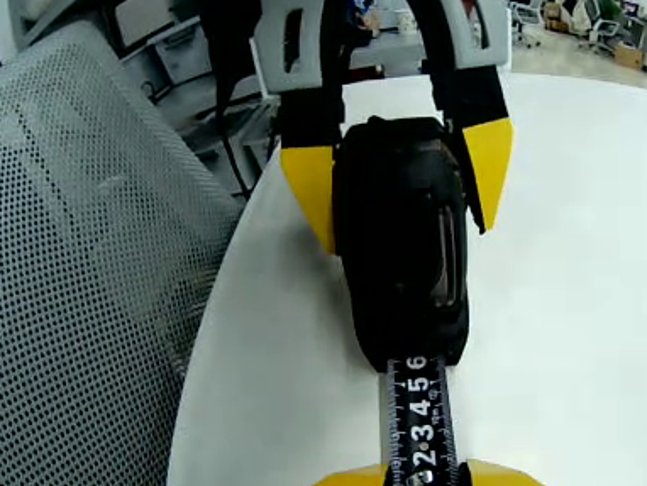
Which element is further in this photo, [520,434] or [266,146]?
[266,146]

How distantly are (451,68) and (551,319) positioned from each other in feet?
0.393

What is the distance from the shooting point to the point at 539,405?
4.41 inches

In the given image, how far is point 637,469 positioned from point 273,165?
0.329 meters

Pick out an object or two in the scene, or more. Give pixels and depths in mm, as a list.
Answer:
- blade [417,419]: 116 mm
- tape measure [403,246]: 116 mm

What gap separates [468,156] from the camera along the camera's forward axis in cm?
12.6

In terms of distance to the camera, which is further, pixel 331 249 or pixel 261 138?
pixel 261 138

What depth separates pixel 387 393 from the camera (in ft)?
0.449

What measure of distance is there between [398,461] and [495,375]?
56 mm

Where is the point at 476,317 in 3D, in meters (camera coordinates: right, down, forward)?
(0.070, 0.034, 0.152)

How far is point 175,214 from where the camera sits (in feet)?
0.760

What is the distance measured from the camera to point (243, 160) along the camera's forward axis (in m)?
1.345

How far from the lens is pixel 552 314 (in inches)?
5.53

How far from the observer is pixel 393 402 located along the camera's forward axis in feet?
0.407

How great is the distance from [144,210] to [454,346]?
0.197 metres

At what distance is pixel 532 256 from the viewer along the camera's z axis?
0.170 m

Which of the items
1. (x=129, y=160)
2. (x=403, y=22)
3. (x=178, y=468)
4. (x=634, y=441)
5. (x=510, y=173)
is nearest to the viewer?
(x=634, y=441)

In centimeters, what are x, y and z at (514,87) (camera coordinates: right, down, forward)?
(21.7, -20.3, 37.0)
